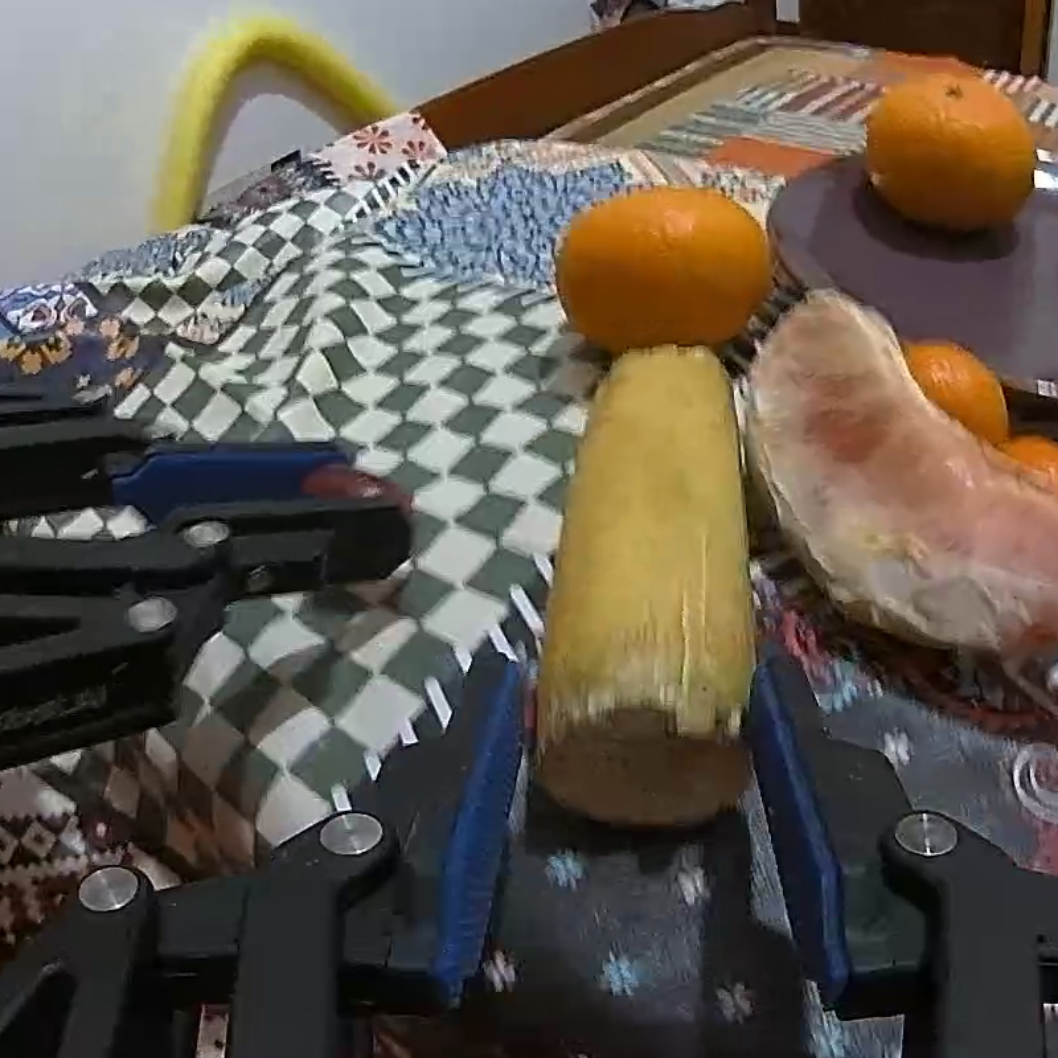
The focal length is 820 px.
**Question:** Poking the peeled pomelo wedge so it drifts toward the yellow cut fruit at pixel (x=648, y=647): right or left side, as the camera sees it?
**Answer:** right

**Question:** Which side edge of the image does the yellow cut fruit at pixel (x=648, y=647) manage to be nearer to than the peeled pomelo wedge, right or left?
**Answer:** left

